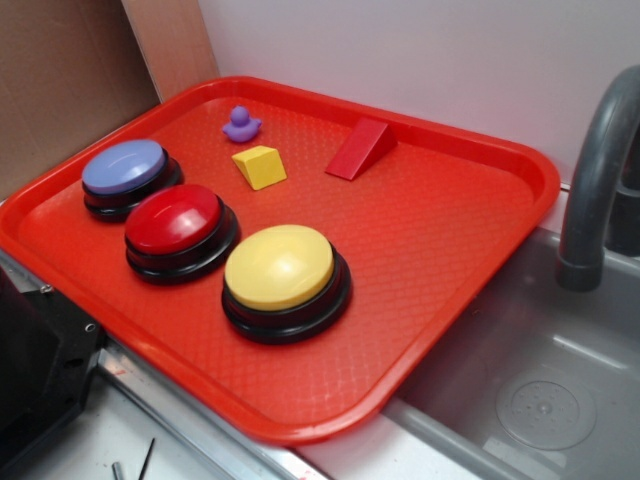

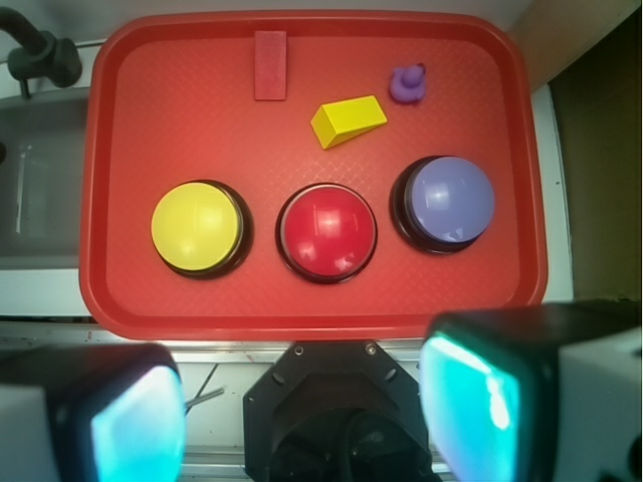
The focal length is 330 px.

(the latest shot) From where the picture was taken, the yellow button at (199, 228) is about 25.7 cm away.
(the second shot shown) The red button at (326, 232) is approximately 8.0 cm in width.
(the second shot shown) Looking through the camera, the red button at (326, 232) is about 26.1 cm away.
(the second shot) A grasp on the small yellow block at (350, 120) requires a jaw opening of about 3.2 cm.
